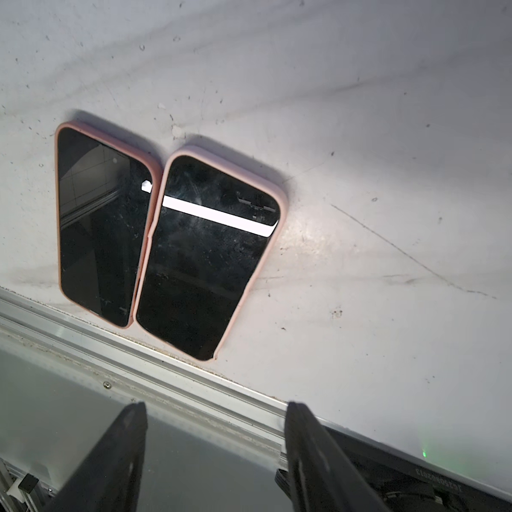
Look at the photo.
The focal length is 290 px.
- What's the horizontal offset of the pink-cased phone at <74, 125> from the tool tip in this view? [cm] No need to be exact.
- 9 cm to the left
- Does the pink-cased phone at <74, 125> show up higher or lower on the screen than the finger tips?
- higher
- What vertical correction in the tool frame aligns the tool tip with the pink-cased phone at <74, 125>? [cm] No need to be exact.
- 8 cm up
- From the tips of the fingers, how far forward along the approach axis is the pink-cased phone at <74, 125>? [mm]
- 127 mm
